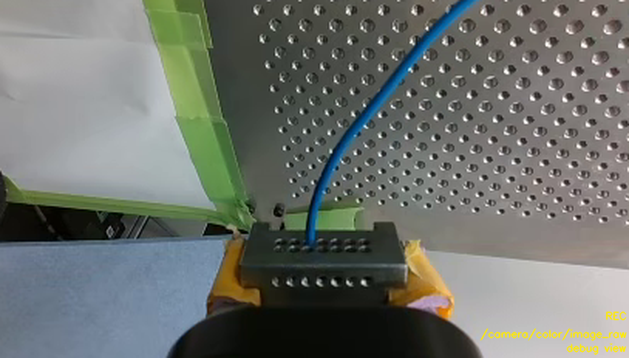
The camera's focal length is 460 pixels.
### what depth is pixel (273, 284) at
4.6 inches

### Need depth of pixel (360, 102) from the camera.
13.5 inches

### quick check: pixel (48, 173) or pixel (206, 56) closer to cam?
Pixel (206, 56)

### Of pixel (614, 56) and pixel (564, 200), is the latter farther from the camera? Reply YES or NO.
YES

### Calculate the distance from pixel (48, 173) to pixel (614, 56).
20.4 inches

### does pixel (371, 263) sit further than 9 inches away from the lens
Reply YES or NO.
NO

